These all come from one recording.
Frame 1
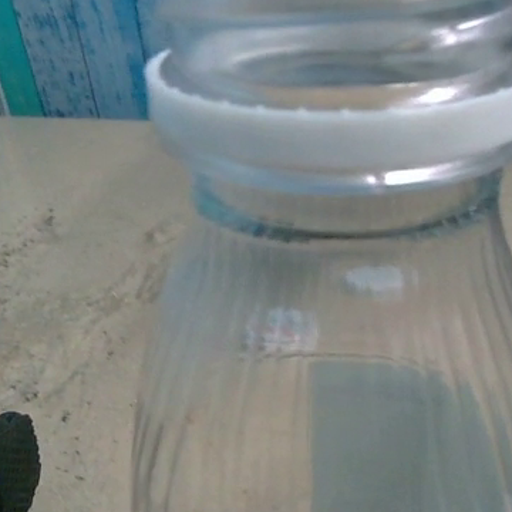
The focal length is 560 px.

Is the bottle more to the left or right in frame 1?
right
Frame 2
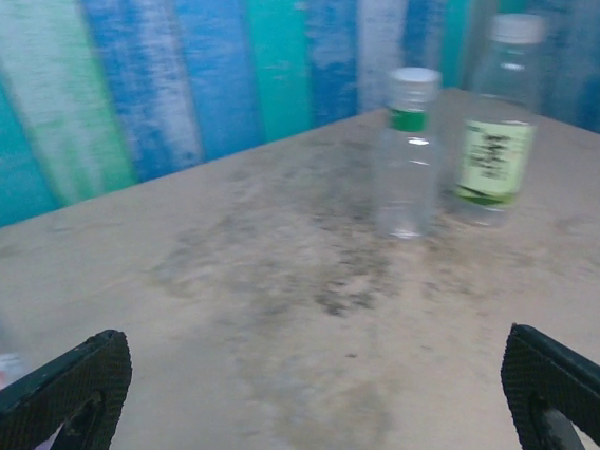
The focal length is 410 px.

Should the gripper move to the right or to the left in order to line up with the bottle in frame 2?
right
